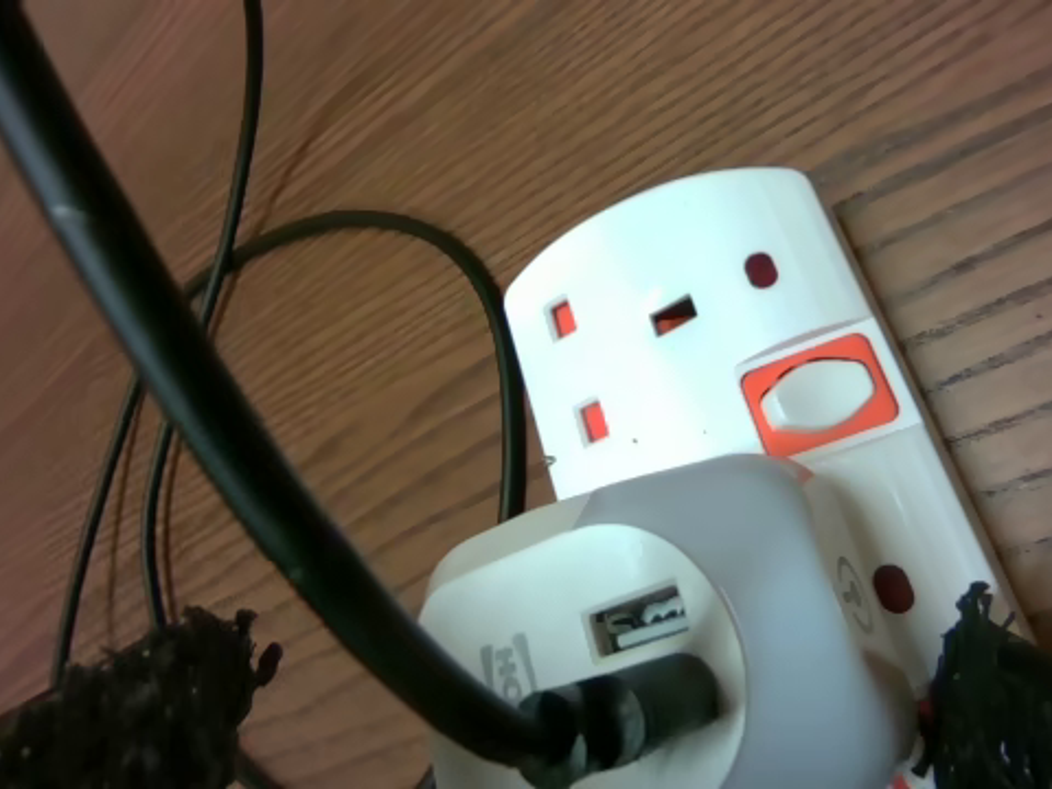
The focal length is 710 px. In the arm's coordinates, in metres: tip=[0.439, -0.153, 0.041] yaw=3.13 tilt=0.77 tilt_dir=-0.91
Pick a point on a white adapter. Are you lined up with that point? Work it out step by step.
White adapter: pixel (627, 638)
Spot straight below the gripper: (596, 652)
Error right in the picture ≈ 0.007 m
Error up in the picture ≈ 0.003 m
Picture right, in the arm's axes = (cos(yaw), sin(yaw)) = (cos(3.13), sin(3.13)) = (-1.000, 0.012)
Picture up, in the arm's axes = (-sin(yaw), cos(yaw)) = (-0.012, -1.000)
Move = error right × picture right + error up × picture up = 0.007 × (-1.000, 0.012) + 0.003 × (-0.012, -1.000) = (-0.007, -0.003) m
Target = tip + move = (0.439, -0.153) + (-0.007, -0.003) = (0.432, -0.156) m
Distance to move = √((-0.007)² + (-0.003)²) = 0.008 m
Lined up (within 0.02 m)? 0.008 < 0.02, so yes
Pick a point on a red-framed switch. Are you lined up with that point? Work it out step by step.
Red-framed switch: pixel (820, 399)
Spot straight below the gripper: (596, 652)
Error right in the picture ≈ 0.024 m
Error up in the picture ≈ 0.036 m
Picture right, in the arm's axes = (cos(yaw), sin(yaw)) = (cos(3.13), sin(3.13)) = (-1.000, 0.012)
Picture up, in the arm's axes = (-sin(yaw), cos(yaw)) = (-0.012, -1.000)
Move = error right × picture right + error up × picture up = 0.024 × (-1.000, 0.012) + 0.036 × (-0.012, -1.000) = (-0.024, -0.036) m
Target = tip + move = (0.439, -0.153) + (-0.024, -0.036) = (0.415, -0.189) m
Distance to move = √((-0.024)² + (-0.036)²) = 0.043 m
Lined up (within 0.02 m)? 0.043 ≥ 0.02, so no
